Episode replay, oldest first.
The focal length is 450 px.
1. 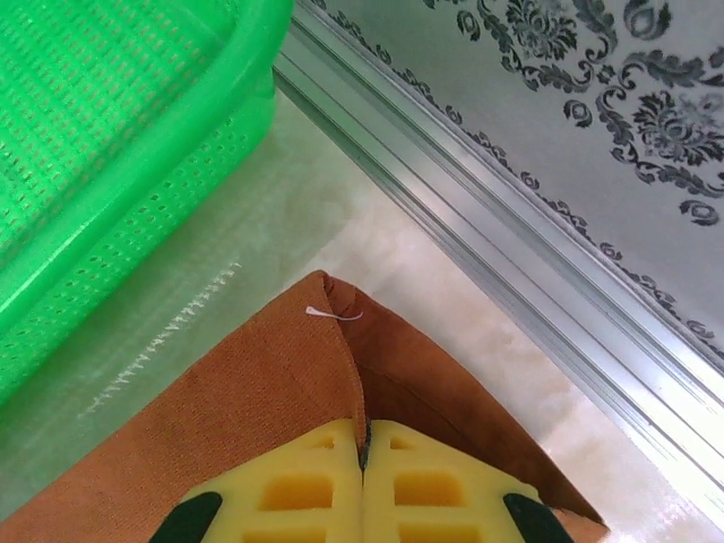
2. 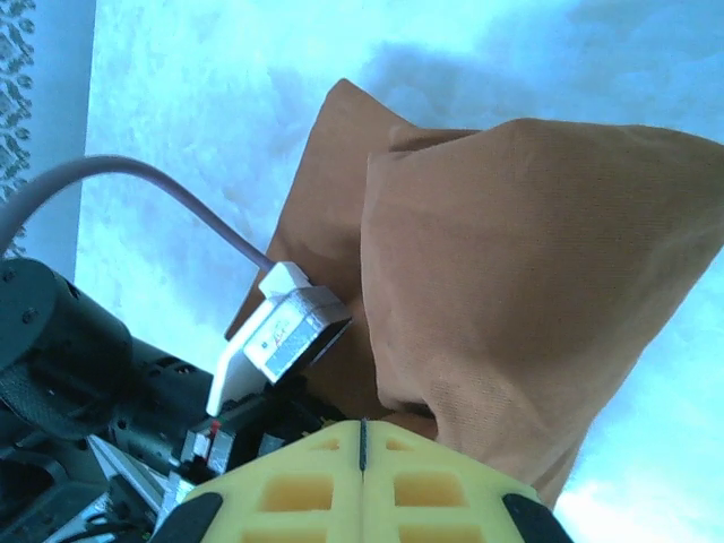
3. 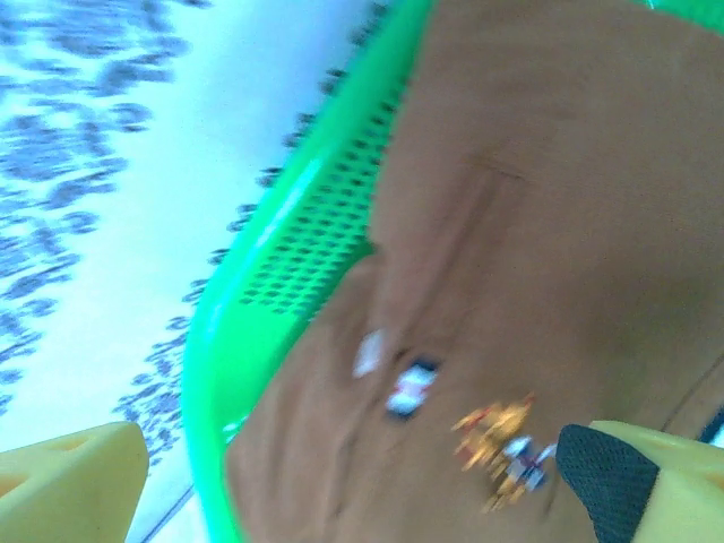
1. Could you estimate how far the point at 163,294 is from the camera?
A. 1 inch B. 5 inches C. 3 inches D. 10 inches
D. 10 inches
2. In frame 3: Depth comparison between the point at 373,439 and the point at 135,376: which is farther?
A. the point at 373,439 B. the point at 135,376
B. the point at 135,376
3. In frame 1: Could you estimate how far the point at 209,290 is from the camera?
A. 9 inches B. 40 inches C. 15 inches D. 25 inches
A. 9 inches
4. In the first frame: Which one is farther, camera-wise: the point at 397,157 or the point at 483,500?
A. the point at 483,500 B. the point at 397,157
B. the point at 397,157
